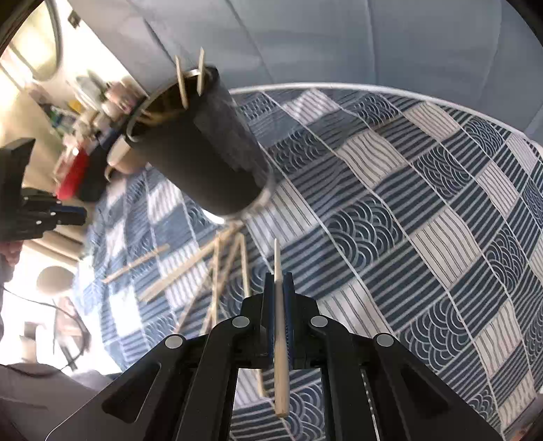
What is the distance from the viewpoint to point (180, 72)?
0.570 ft

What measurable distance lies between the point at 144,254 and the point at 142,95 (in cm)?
49.6

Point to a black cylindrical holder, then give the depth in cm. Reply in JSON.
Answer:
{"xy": [203, 151], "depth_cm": 17.2}

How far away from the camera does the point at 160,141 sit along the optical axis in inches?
5.80

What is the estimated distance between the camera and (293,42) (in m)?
0.27

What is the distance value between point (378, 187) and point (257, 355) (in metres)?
0.23

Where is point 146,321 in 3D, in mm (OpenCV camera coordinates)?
(-190, 152, 261)

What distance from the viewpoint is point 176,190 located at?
34.4 cm

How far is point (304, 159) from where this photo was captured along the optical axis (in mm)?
287

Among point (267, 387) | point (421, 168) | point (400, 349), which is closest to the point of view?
point (400, 349)

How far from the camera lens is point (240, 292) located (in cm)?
23.9

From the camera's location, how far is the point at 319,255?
22.9cm

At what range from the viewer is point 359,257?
21.4 cm

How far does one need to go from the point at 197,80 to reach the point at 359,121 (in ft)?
0.78

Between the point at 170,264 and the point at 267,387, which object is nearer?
the point at 267,387

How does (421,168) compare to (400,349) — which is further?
(421,168)

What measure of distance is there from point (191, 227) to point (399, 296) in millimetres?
283

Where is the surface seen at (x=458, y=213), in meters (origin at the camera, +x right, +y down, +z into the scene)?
(0.228, -0.011, 0.189)
